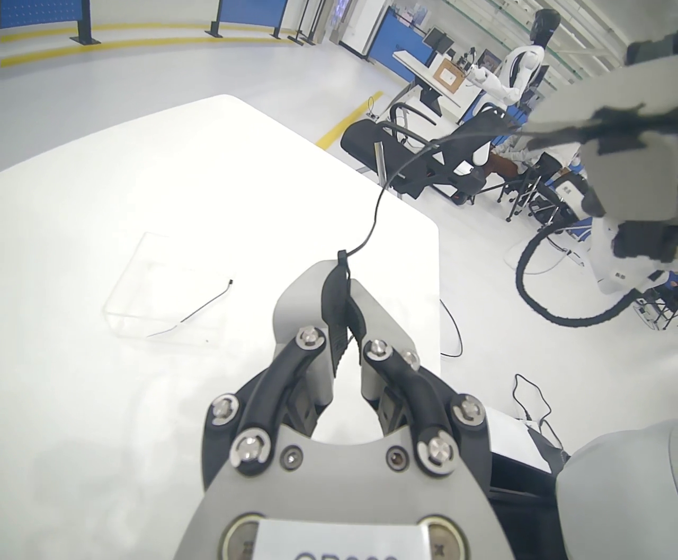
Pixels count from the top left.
depth at the surface at <305, 128>: 2.036 metres.
depth at the surface at <243, 212>: 0.372 metres.
depth at the surface at <496, 311>: 1.719 metres.
depth at the surface at <93, 412>: 0.181 metres.
depth at the surface at <253, 226>: 0.366 metres.
